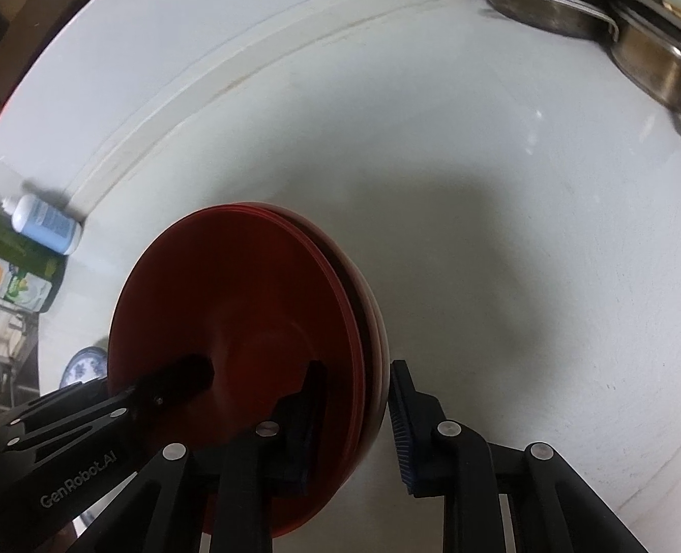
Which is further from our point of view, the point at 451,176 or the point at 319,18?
the point at 319,18

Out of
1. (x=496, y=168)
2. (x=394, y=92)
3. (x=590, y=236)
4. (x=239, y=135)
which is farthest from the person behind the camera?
(x=239, y=135)

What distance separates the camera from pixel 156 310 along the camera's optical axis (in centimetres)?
14.5

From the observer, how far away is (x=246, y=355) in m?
0.16

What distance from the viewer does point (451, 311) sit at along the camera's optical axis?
176 mm

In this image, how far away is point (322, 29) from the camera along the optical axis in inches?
12.71

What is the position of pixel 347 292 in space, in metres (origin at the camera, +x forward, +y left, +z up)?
(0.099, -0.002, -0.005)

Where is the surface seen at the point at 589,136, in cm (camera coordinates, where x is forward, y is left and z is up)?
(18.3, -20.8, 12.1)

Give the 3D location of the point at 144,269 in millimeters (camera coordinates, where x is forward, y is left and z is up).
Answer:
(136, 99, 4)

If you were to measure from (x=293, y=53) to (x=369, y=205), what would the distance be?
0.29m

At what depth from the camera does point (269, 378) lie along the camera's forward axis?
0.500 feet

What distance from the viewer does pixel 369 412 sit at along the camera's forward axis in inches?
3.65

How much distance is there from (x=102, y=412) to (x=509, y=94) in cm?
36.2

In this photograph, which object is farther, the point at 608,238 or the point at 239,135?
the point at 239,135

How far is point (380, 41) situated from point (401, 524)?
0.46 meters

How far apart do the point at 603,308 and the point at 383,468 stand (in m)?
0.17

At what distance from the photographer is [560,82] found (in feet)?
0.69

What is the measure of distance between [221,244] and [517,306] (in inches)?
6.51

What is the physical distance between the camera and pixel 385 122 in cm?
24.5

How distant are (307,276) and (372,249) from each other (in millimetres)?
82

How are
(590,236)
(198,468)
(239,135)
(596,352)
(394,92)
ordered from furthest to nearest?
(239,135)
(394,92)
(590,236)
(596,352)
(198,468)

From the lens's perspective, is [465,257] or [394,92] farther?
[394,92]

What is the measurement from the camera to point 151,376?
13.0cm
